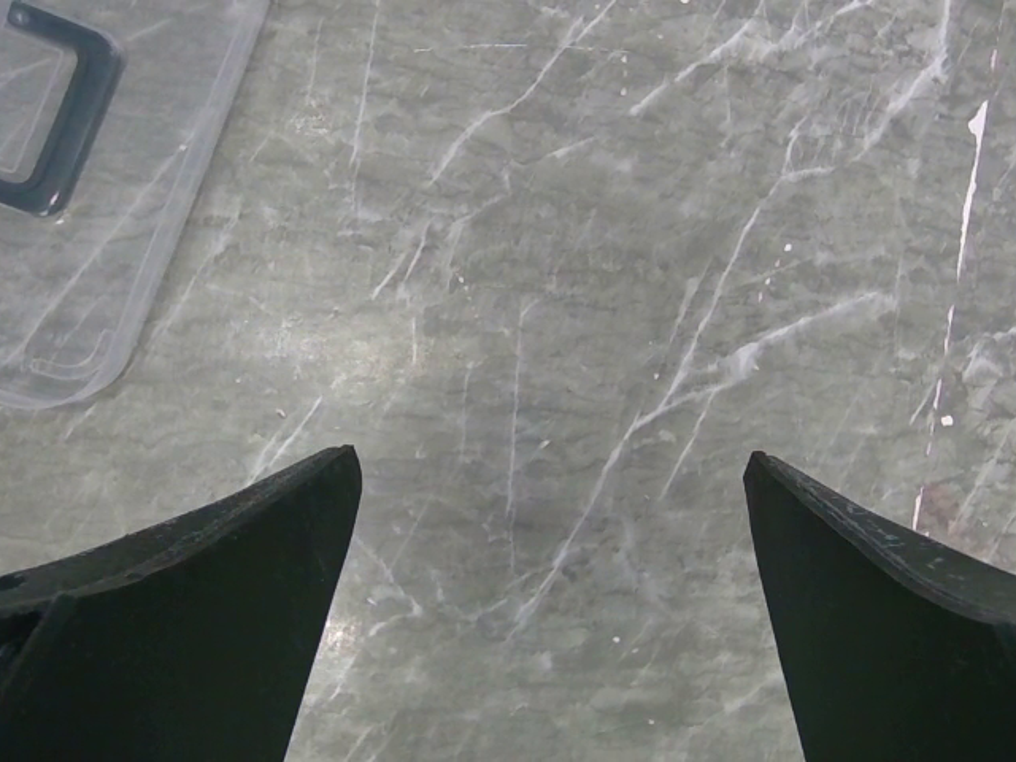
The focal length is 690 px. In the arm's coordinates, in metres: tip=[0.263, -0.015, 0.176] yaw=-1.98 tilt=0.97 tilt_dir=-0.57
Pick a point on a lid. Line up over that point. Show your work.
Lid: at (72, 91)
Going straight down, the gripper lands at: (480, 446)
Offset right in the picture ≈ -0.170 m
Offset up in the picture ≈ 0.143 m
Picture right, in the arm's axes = (cos(yaw), sin(yaw)) = (cos(-1.98), sin(-1.98)) = (-0.398, -0.917)
Picture up, in the arm's axes = (-sin(yaw), cos(yaw)) = (0.917, -0.398)
Move = offset right * picture right + offset up * picture up = -0.170 * (-0.398, -0.917) + 0.143 * (0.917, -0.398) = (0.199, 0.099) m
Target = tip + move = (0.263, -0.015) + (0.199, 0.099) = (0.462, 0.084) m
Distance to move = sqrt(0.199^2 + 0.099^2) = 0.222 m
Lined up before the move (within 0.02 m)? 0.222 >= 0.02, so no
